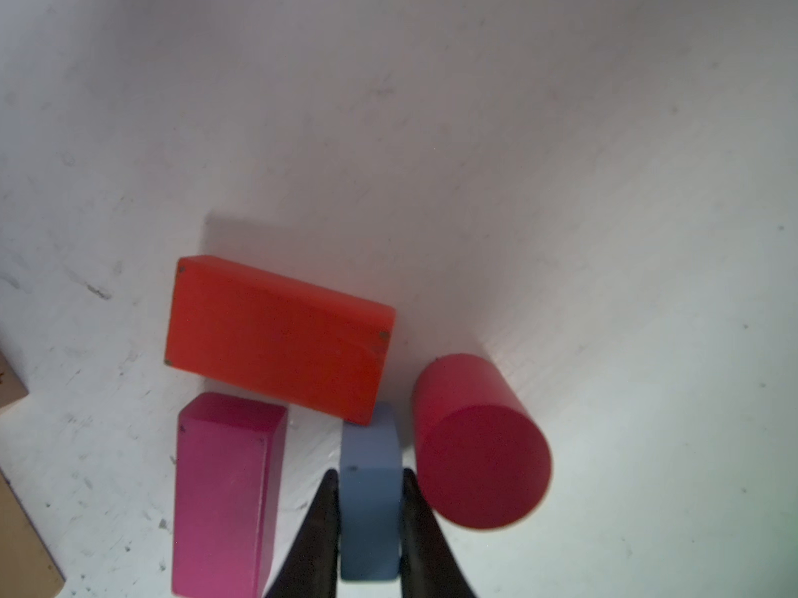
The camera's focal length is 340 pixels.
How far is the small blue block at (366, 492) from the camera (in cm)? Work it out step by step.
Physical span ≈ 1.5 cm
Edge pixels: (338, 492), (402, 492)
Span in the image = 402 − 338 = 64 px
Distance from the camera = focal length × physical span / span in the image = 340 × 1.5 / 64 = 8.0 cm
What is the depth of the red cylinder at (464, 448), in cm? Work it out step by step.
Physical span ≈ 2.8 cm
Edge pixels: (418, 482), (524, 407)
Span in the image = √((524 − 418)² + (482 − 407)²) = 130 px
Distance from the camera = focal length × physical span / span in the image = 340 × 2.8 / 130 = 7.3 cm
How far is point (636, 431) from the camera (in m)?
0.098
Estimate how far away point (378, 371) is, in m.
0.088
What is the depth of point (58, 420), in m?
0.116
